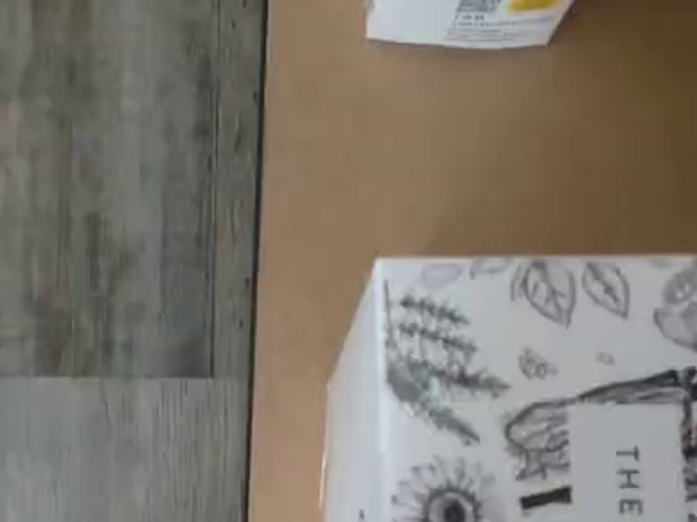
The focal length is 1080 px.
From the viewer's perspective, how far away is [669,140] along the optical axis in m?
0.351

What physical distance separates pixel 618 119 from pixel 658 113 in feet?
0.042

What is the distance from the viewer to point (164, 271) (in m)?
0.406

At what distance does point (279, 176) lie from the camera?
341mm

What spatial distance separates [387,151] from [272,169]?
3.7 centimetres

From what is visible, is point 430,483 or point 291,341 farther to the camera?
point 291,341

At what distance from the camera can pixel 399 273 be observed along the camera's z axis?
0.149 meters

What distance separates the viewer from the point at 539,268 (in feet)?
0.488

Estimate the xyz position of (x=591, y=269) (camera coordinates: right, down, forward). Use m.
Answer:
(0.033, 0.001, 0.149)

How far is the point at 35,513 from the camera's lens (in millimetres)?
383

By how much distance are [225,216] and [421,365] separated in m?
0.275

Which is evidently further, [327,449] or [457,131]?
[457,131]

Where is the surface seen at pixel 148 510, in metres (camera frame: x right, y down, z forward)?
(-0.073, 0.090, 0.386)

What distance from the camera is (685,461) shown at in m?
0.141

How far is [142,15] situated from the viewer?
42.7 cm

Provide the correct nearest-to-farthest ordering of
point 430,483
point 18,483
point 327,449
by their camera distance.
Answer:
point 430,483
point 327,449
point 18,483

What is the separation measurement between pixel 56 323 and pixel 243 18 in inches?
5.48

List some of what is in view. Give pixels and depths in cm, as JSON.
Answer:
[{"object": "tan board", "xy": [482, 147], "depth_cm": 34.6}]
